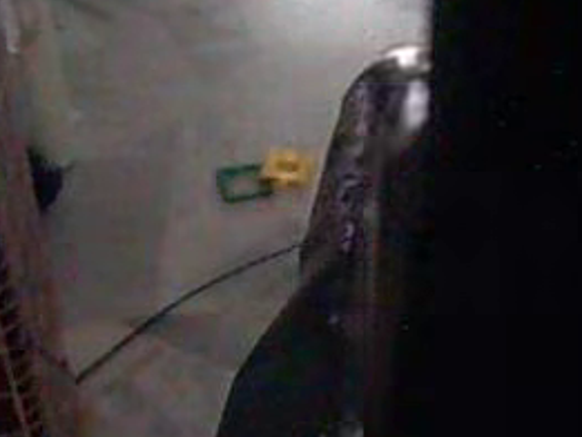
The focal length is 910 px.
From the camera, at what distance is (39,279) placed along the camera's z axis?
78.5 centimetres

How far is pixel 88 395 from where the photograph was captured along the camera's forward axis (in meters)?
1.036

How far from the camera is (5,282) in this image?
66.1 cm

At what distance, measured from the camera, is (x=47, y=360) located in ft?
2.669

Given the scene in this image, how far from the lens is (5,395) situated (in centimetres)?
73.5

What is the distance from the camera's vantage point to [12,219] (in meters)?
0.686

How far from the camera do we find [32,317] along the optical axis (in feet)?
2.460
